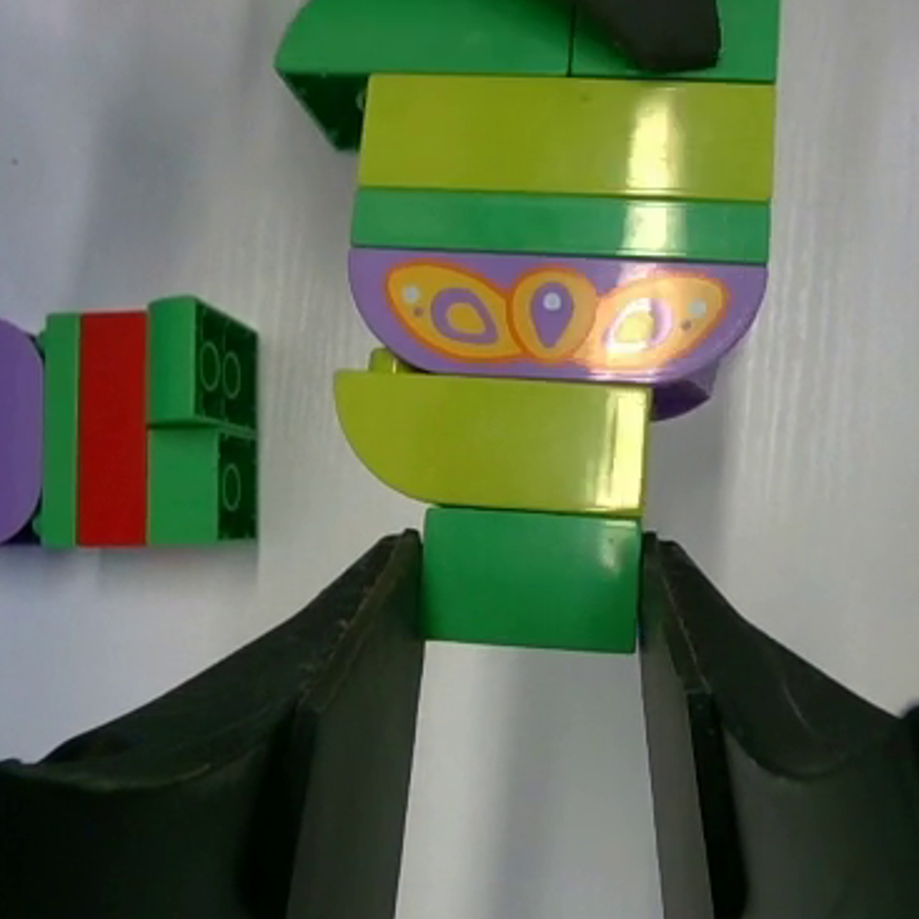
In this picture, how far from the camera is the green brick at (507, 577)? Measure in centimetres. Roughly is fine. 14cm.
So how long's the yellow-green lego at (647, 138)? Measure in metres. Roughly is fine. 0.06m.
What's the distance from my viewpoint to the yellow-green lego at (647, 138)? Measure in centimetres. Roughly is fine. 15cm.
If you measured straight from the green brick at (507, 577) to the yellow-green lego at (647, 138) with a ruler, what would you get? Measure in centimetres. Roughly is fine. 7cm.
